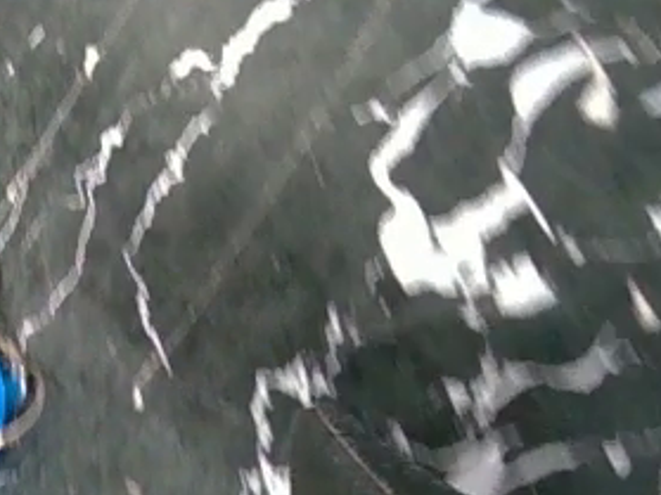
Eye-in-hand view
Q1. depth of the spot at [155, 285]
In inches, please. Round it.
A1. 7

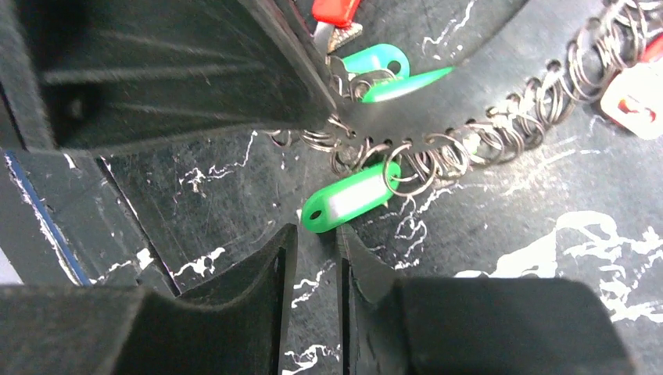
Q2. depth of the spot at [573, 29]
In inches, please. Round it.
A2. 5

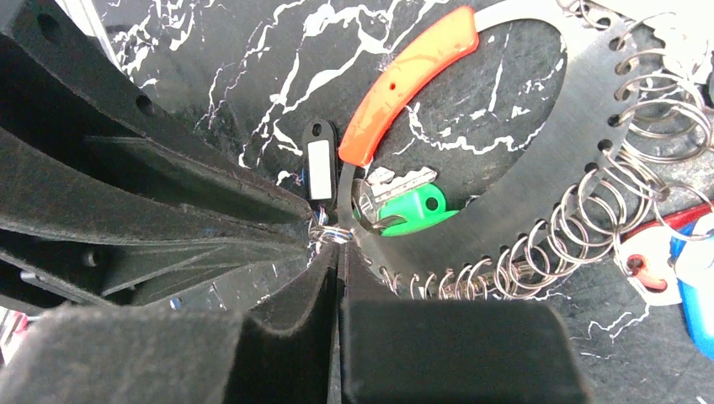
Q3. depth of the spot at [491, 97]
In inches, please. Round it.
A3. 6

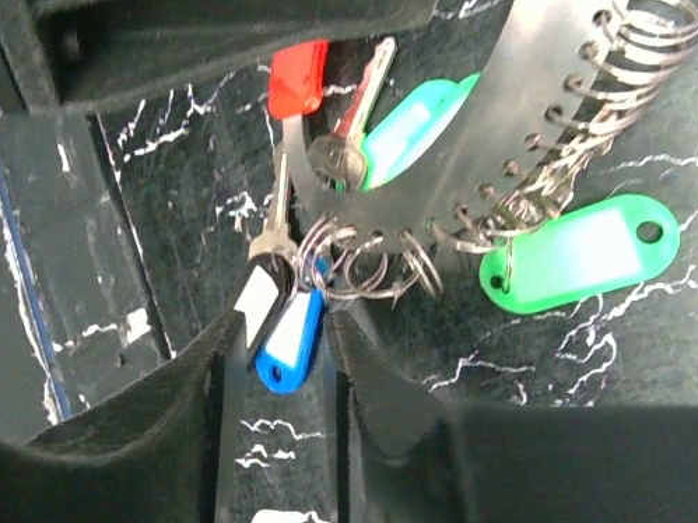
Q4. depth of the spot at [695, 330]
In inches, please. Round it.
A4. 6

